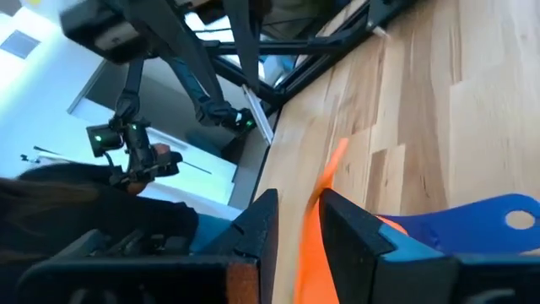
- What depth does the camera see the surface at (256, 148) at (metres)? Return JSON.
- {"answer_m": 3.38}
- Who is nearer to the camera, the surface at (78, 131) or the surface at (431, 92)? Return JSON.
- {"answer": "surface at (431, 92)"}
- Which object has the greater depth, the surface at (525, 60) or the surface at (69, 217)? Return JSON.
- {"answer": "surface at (69, 217)"}
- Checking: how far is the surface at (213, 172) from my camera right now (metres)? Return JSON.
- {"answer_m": 3.54}
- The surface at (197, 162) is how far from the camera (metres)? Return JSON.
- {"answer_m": 3.51}
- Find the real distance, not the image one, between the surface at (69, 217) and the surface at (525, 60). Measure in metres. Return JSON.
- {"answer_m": 0.88}
